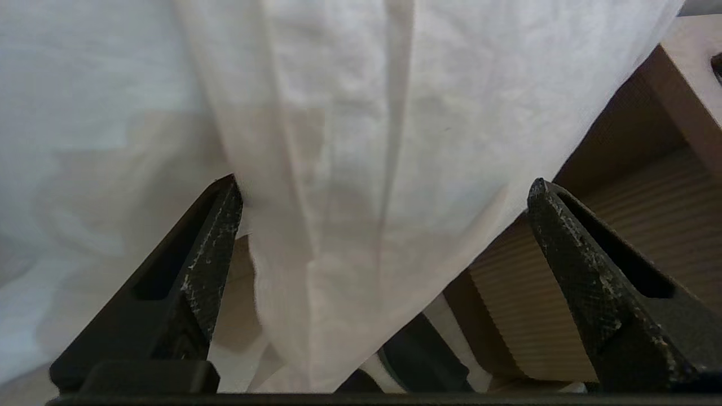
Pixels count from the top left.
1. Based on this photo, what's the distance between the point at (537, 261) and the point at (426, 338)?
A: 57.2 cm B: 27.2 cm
B: 27.2 cm
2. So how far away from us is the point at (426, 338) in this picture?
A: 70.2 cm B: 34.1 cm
A: 70.2 cm
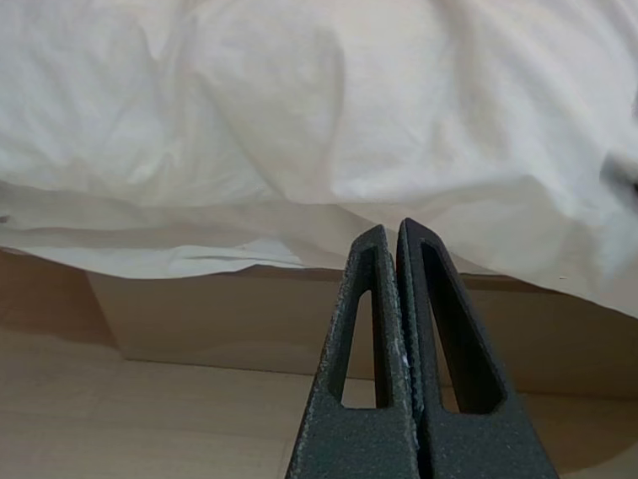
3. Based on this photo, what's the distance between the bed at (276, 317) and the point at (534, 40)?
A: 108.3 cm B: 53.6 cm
B: 53.6 cm
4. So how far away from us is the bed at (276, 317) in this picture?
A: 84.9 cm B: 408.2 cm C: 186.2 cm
A: 84.9 cm
